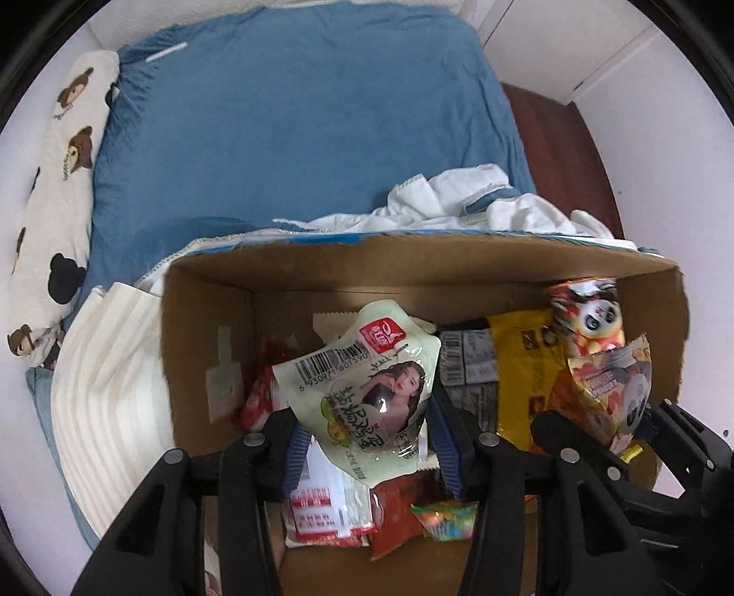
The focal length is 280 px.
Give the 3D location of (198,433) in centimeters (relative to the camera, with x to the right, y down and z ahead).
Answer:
(-7.8, 5.7, 10.9)

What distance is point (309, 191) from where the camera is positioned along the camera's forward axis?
52.5 cm

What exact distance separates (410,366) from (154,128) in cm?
82.6

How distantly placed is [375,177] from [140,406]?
56.2cm

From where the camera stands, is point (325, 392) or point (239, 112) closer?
point (325, 392)

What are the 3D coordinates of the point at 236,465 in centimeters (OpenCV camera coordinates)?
(-3.5, 4.1, 6.3)

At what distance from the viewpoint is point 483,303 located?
7.30 inches

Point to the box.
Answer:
(413, 262)

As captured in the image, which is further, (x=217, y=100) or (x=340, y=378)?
(x=217, y=100)

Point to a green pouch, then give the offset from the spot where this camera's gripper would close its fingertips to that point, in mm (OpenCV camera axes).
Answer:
(367, 381), offset (1, -11, -35)

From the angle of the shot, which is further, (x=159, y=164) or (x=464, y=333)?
(x=159, y=164)

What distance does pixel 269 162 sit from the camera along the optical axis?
0.513 meters

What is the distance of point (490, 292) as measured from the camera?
185 millimetres

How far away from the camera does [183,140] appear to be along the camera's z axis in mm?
476

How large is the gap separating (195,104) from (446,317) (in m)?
0.783

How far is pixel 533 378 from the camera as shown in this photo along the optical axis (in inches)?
6.38

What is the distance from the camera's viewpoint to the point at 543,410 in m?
0.158

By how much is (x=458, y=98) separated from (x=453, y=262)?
2.502ft

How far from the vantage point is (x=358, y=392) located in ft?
0.313
